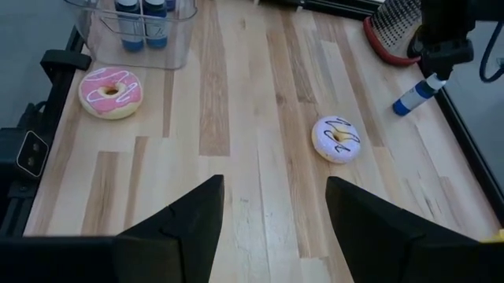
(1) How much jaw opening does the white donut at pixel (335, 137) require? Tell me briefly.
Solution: Maybe 0.082 m.
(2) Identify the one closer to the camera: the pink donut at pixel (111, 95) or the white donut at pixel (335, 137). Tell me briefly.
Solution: Looks like the pink donut.
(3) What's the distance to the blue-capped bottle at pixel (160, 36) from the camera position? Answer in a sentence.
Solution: It's 0.365 m away.
